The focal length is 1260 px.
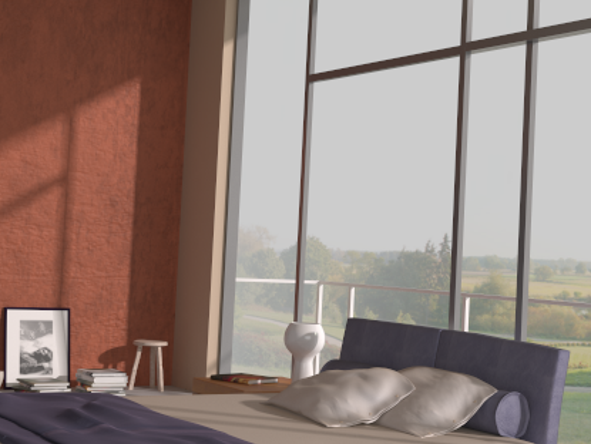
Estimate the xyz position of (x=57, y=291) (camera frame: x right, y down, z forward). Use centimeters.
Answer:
(-165, 48, 890)

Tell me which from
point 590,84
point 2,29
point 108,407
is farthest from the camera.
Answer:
point 590,84

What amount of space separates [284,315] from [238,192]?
17182mm

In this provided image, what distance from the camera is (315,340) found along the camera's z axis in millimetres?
6751

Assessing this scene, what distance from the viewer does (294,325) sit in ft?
22.3

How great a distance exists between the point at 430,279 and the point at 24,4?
17.5 metres

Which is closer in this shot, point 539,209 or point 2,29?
point 2,29

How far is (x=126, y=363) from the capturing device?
9.15 m

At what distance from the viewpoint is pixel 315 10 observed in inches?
318

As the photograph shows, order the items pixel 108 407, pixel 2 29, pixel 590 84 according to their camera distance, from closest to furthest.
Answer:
1. pixel 108 407
2. pixel 2 29
3. pixel 590 84

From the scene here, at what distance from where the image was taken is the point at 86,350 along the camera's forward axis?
9000mm

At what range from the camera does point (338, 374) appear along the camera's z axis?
5.65 m

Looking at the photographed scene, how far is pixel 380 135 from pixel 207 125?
16.9m

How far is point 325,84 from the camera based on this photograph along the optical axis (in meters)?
25.9

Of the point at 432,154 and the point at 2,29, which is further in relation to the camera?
the point at 432,154

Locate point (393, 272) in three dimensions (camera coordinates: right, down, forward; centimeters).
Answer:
(200, 102, 2556)

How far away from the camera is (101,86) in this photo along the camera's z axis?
9.05 m

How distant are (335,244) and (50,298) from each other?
56.1ft

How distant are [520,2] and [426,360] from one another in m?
20.4

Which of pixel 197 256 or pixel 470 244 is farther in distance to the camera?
pixel 470 244

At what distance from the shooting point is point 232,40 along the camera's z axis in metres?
8.91

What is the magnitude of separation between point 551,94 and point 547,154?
3.96ft

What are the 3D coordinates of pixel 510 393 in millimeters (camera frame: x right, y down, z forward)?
(888, 708, 5193)
